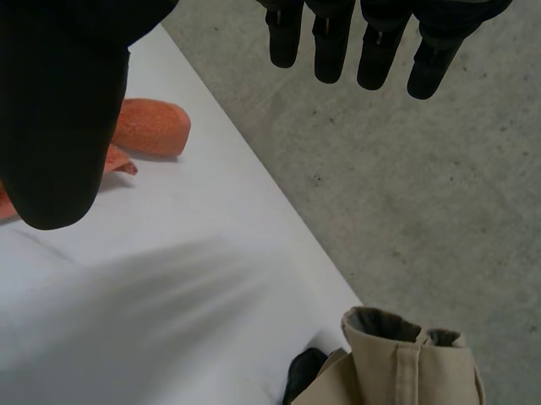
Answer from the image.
What's the depth to the surface at column 118, row 279? (in cm) Round it. Just the number.
25

What's the camera's distance to the surface at column 233, row 374? (in cm) Round it. Just the number.
27

Distance of the surface at column 512, row 132 from the lens? (in cm) Round it. Just the number.
53

Estimate depth: the surface at column 478, row 245. (in cm) Round it. Just the number.
55

Who's farther from the camera here, the surface at column 423, row 117 or the surface at column 35, row 380?
surface at column 423, row 117

Where along the depth axis is the surface at column 239, row 167, counting from the camera? (in cm) Round it. Just the number.
59

